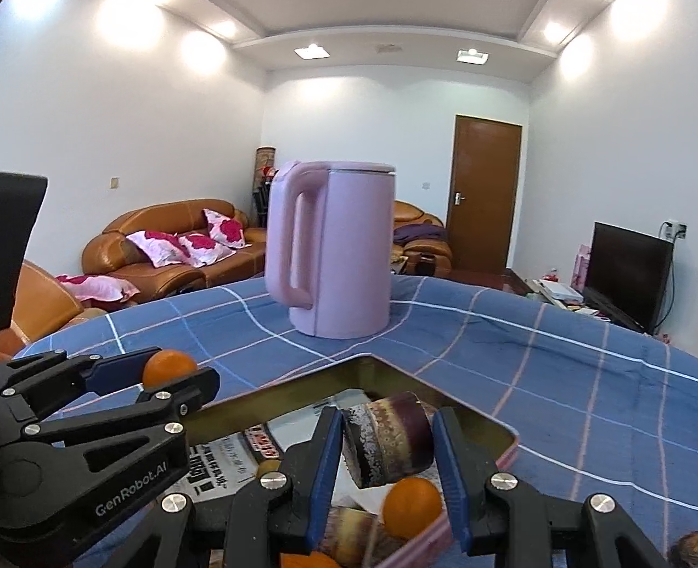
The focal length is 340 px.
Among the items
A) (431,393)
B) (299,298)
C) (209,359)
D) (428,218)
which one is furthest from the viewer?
(428,218)

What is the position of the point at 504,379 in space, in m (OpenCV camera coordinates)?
(0.163, 0.098, 0.319)

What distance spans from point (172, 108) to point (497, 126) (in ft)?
12.27

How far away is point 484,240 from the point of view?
13.410 feet

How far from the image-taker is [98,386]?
0.13 metres

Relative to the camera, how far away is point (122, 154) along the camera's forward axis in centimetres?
219.9

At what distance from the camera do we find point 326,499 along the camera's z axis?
75mm

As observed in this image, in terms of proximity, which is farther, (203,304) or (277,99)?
(277,99)

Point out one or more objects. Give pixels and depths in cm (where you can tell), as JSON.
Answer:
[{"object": "small dark brown fruit", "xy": [693, 551]}, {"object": "tray", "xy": [381, 365], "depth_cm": 26.5}]

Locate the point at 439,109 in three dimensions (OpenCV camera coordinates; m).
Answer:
(1.088, -2.278, 3.819)

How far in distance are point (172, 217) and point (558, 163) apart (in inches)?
138.53

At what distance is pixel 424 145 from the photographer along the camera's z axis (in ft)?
13.00

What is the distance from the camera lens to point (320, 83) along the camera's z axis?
4.05 metres

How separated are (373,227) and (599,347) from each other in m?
0.30

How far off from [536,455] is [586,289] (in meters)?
2.04

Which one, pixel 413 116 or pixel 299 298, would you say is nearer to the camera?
pixel 299 298

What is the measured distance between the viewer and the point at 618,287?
1375 mm

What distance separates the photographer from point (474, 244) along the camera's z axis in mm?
4121
